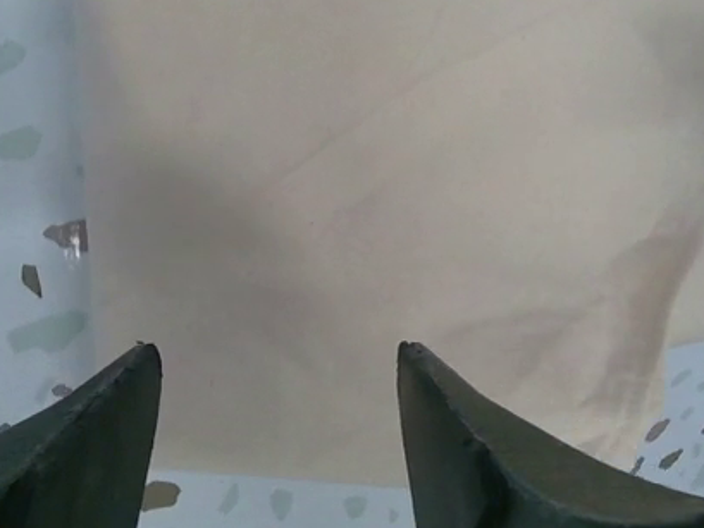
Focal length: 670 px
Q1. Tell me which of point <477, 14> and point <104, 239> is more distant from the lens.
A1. point <477, 14>

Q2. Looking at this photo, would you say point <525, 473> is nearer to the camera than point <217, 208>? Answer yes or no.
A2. Yes

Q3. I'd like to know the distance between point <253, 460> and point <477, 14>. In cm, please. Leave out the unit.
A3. 20.2

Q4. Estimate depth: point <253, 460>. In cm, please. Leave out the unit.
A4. 28.2

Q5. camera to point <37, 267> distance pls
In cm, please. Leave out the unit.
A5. 21.9

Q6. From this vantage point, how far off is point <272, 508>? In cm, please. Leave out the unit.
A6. 29.7

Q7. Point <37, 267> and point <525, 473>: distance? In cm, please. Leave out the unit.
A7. 18.9

